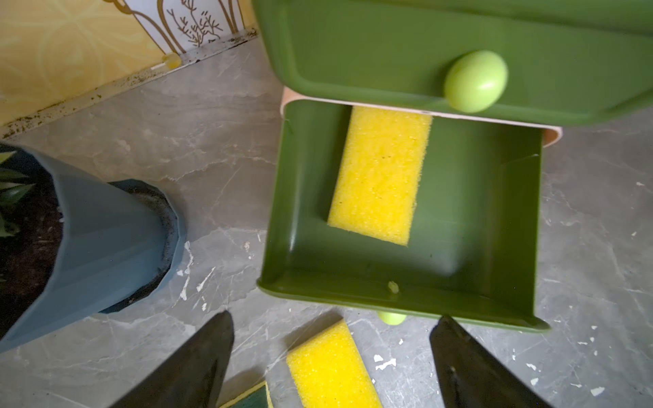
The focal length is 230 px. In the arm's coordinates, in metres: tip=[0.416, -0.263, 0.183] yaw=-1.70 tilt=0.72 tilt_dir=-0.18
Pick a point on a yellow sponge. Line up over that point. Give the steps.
Yellow sponge: at (372, 204)
Where the gripper would land: (325, 301)
Offset right in the picture ≈ 0.041 m
Offset up in the picture ≈ 0.067 m
Picture right, in the arm's axes = (cos(yaw), sin(yaw)) = (cos(-1.70), sin(-1.70)) = (-0.129, -0.992)
Picture up, in the arm's axes = (-sin(yaw), cos(yaw)) = (0.992, -0.129)
Move = offset right · picture right + offset up · picture up = 0.041 · (-0.129, -0.992) + 0.067 · (0.992, -0.129) = (0.061, -0.049) m
Goal = tip + move = (0.416, -0.263) + (0.061, -0.049) = (0.477, -0.312) m
Length of the move = √(0.061² + (-0.049)²) = 0.078 m
Lined up to begin with (within 0.02 m)? 0.078 ≥ 0.02, so no
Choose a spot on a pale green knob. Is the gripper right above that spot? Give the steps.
Pale green knob: at (477, 77)
Where the gripper would land: (325, 301)
Offset right in the picture ≈ 0.062 m
Offset up in the picture ≈ 0.095 m
Picture right, in the arm's axes = (cos(yaw), sin(yaw)) = (cos(-1.70), sin(-1.70)) = (-0.129, -0.992)
Picture up, in the arm's axes = (-sin(yaw), cos(yaw)) = (0.992, -0.129)
Move = offset right · picture right + offset up · picture up = 0.062 · (-0.129, -0.992) + 0.095 · (0.992, -0.129) = (0.086, -0.074) m
Goal = tip + move = (0.416, -0.263) + (0.086, -0.074) = (0.502, -0.337) m
Length of the move = √(0.086² + (-0.074)²) = 0.113 m
Lined up (within 0.02 m)? 0.113 ≥ 0.02, so no
